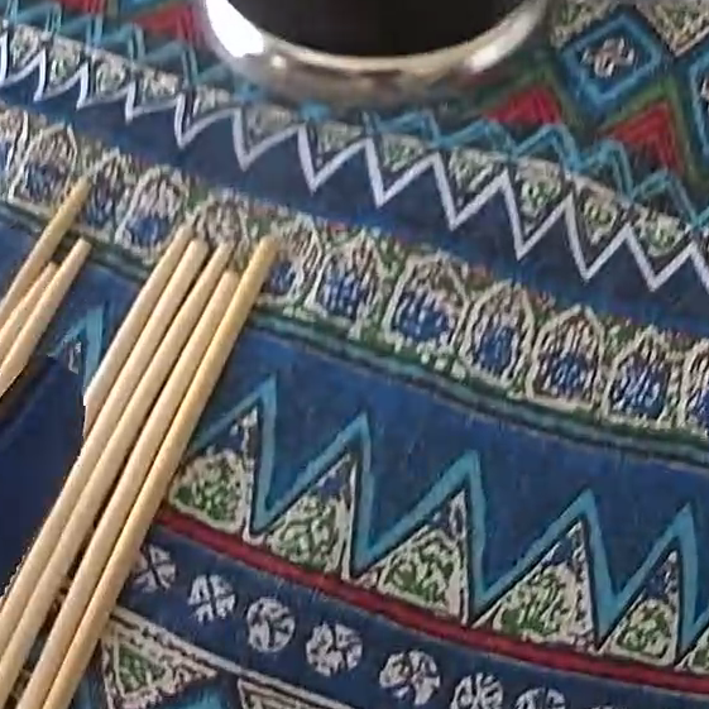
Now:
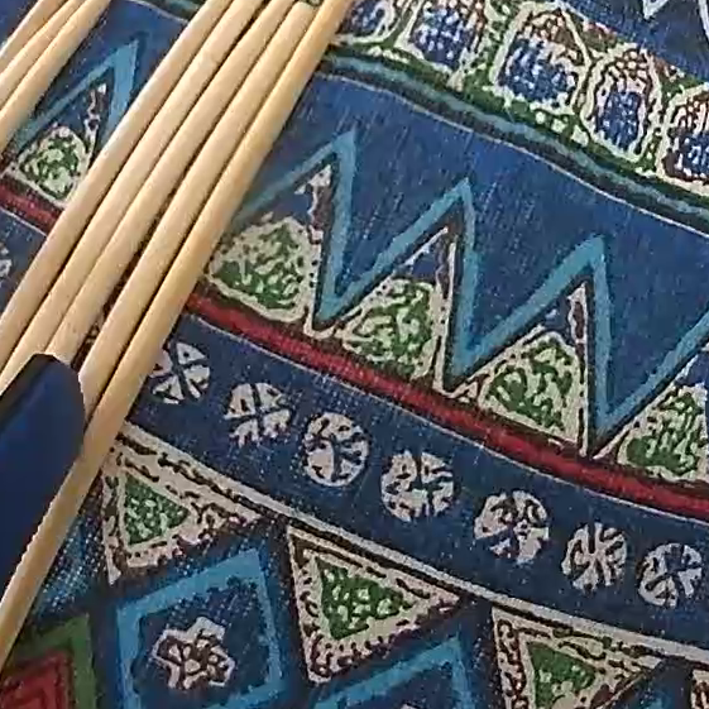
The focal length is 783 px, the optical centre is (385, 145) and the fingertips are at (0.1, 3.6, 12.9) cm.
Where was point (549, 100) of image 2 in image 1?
[432, 341]
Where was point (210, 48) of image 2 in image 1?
[159, 312]
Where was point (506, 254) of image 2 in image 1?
[397, 471]
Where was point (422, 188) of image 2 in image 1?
[330, 423]
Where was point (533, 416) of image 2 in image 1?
[422, 596]
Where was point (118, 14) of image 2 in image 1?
[85, 281]
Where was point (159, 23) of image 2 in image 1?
[119, 289]
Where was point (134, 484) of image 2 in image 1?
[125, 650]
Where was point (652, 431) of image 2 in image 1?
[522, 603]
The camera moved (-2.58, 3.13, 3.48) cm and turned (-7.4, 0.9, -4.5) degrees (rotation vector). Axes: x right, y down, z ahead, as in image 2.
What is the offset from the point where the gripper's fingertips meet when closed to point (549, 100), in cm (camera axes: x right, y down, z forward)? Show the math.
In image 1: (432, 341)
Lens distortion: small
Corrected for the turn = (432, 341) rotated by (7.4, -0.9, 4.5) degrees = (407, 239)
Parallax in x = 407 - 549 = -142 px
Pixels from centre = 407 - 385 = 22 px
Depth = (focal length * move right - pixels from centre * move ahead) / parallax = (783 * (-2.58) - 22 * 3.48) / (-142) = (-2020.14 - 76.56) / (-142) = -2096.7 / (-142) = 14.8 cm
Right of the camera = (x - centre x) * depth / focal length = (549 - 385) * 14.8 / 783 = 3.1 cm
Down from the camera = (y - centre y) * depth / focal length = (100 - 145) * 14.8 / 783 = -0.9 cm
From the fingertips = (right, down, depth) - fingertips = (3.1, -0.9, 14.8) - (0.1, 3.6, 12.9) = (3.0, -4.5, 1.9) cm
Is that point where the fingertips would close? no
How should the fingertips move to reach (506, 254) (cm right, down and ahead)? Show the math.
In image 1: (397, 471)
Lens distortion: noticeable, but triangulation still works here
Corrected for the turn = (397, 471) rotated by (7.4, -0.9, 4.5) degrees = (364, 357)
Parallax in x = 364 - 506 = -142 px
Pixels from centre = 364 - 385 = -21 px
Depth = (focal length * move right - pixels from centre * move ahead) / parallax = (783 * (-2.58) - (-21) * 3.48) / (-142) = (-2020.14 - (-73.08)) / (-142) = -1947.06 / (-142) = 13.7 cm
Right of the camera = (x - centre x) * depth / focal length = (506 - 385) * 13.7 / 783 = 2.1 cm
Down from the camera = (y - centre y) * depth / focal length = (254 - 145) * 13.7 / 783 = 1.9 cm
From the fingertips = (right, down, depth) - fingertips = (2.1, 1.9, 13.7) - (0.1, 3.6, 12.9) = (2.0, -1.7, 0.8) cm
Is that point where the fingertips would close? maybe
